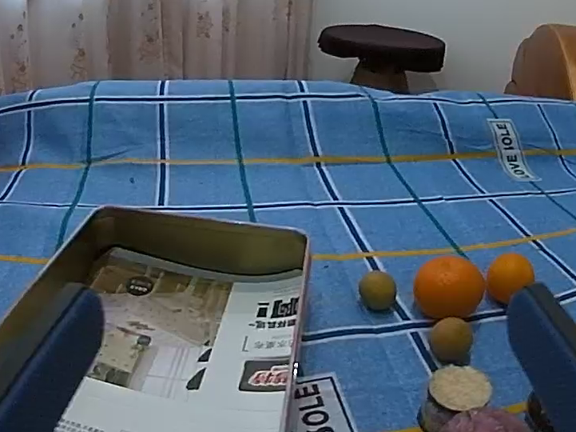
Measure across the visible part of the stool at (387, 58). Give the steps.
Physical size ~ 58.2 cm
Edge pixels: (317, 46), (441, 68)
Size in pixels = sqrt((441 - 317)**2 + (68 - 46)**2) = 126 px
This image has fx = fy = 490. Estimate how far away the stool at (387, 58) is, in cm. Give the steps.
Distance = focal length * physical size / size in pixels = 490 * 58.2 / 126 = 226.3 cm
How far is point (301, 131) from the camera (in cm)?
51.4
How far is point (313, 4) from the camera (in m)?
2.693
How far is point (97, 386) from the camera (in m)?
0.225
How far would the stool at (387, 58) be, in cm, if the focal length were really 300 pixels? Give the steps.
Distance = focal length * physical size / size in pixels = 300 * 58.2 / 126 = 138.6 cm
